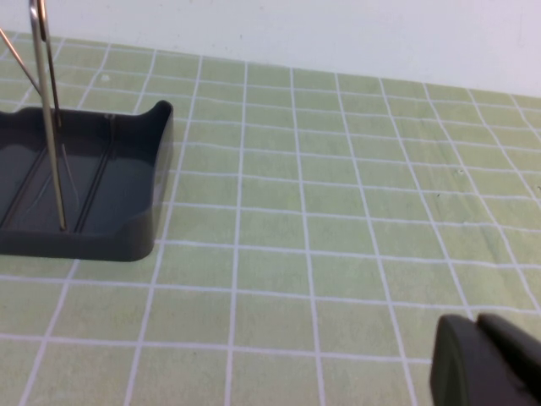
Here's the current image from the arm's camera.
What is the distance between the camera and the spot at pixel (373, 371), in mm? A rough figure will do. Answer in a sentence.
Its depth is about 293 mm.
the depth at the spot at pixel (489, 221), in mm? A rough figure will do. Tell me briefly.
Approximately 409 mm.
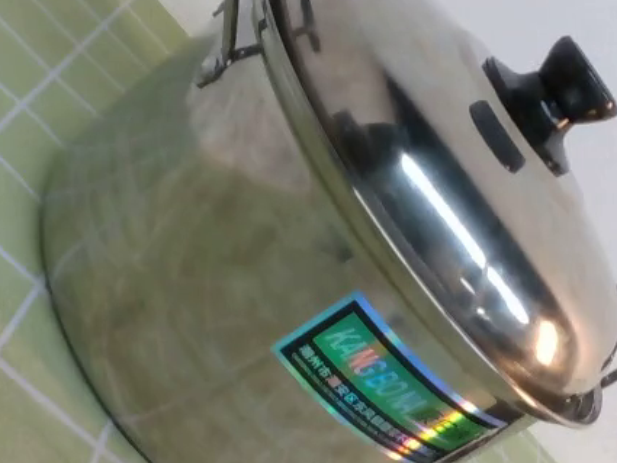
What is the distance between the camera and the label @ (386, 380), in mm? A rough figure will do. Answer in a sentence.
Its depth is about 301 mm.
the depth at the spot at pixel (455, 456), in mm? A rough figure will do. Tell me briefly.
Approximately 339 mm.
